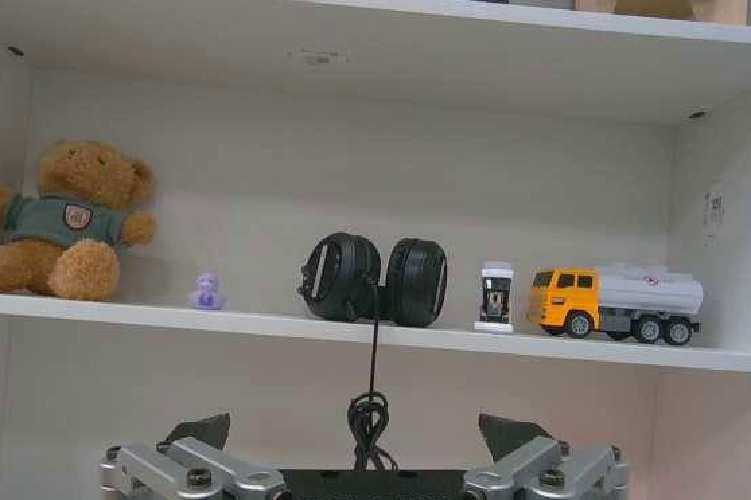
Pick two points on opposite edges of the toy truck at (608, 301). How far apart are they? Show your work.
Actual size ~ 20.2 cm
Edge pixels: (531, 296), (700, 309)
Apparent size = sqrt((700 - 531)**2 + (309 - 296)**2) = 169 px
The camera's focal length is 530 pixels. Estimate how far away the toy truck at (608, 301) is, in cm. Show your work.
Distance = focal length * actual size / apparent size = 530 * 20.2 / 169 = 63.3 cm
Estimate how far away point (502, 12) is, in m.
0.540
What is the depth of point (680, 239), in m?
0.755
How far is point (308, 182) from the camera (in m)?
0.767
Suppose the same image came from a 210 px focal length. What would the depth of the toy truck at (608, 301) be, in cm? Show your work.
Distance = focal length * actual size / apparent size = 210 * 20.2 / 169 = 25.1 cm
